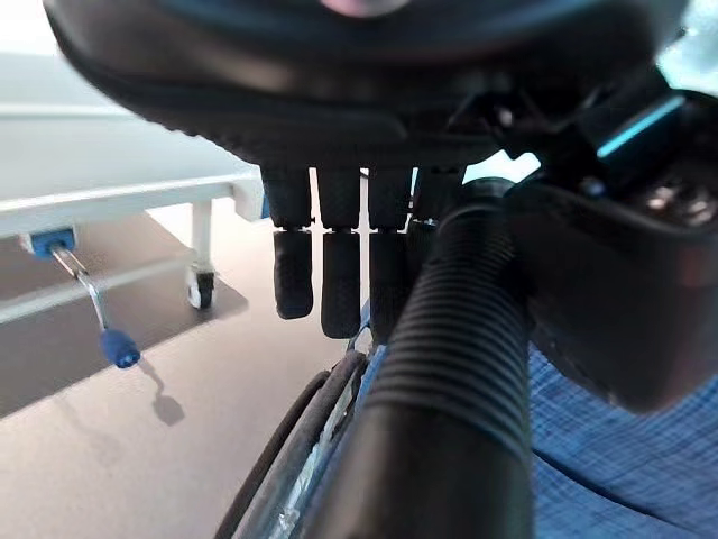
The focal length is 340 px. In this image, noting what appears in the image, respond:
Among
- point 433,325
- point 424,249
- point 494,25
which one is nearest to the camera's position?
point 494,25

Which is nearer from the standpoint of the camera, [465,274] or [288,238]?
[465,274]

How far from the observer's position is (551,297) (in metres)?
0.061

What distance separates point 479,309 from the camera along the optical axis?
0.062 metres

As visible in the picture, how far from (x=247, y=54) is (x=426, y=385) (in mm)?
63

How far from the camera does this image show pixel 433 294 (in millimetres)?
65

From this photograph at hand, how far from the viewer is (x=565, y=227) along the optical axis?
0.174 feet

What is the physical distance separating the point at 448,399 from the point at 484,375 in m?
0.012

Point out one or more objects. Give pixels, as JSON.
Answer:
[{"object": "push handles", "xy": [450, 371]}]

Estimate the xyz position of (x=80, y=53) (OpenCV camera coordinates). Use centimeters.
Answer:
(-4.1, -3.2, 4.6)

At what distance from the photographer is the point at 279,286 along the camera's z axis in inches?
5.21

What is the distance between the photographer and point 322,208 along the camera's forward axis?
124mm

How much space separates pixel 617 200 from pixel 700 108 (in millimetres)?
18

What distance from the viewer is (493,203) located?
0.077 m

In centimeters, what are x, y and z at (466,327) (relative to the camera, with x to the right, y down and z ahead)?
(1.7, 0.9, 6.5)

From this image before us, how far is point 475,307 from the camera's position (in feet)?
0.202

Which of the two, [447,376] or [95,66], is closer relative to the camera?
[95,66]

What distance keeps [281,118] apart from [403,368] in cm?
5.1
